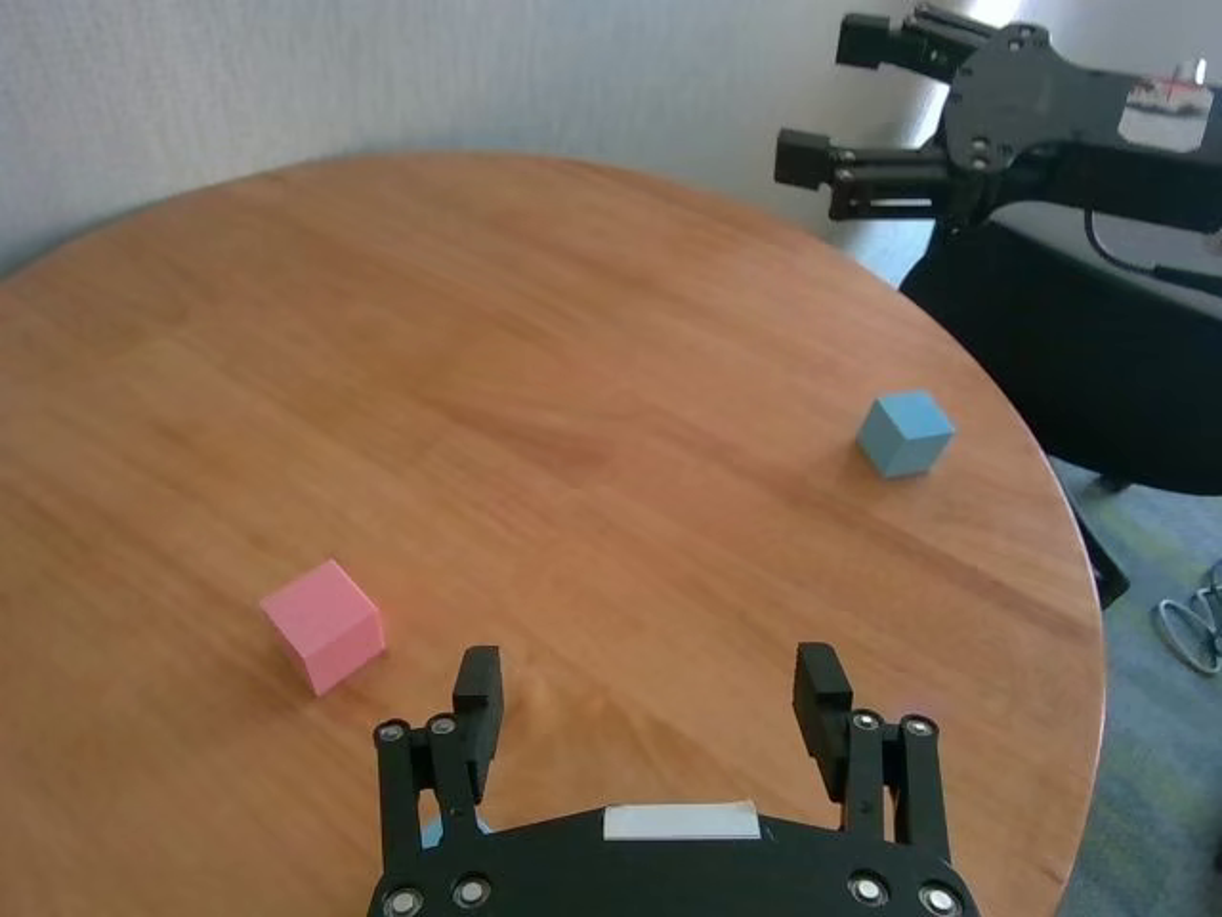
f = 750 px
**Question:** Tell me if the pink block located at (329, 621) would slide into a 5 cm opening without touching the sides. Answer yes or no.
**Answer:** yes

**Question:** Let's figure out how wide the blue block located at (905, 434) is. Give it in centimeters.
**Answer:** 4.1 cm

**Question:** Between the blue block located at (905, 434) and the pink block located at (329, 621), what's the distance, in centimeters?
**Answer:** 27.4 cm

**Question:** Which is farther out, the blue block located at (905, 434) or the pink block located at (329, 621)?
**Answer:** the blue block

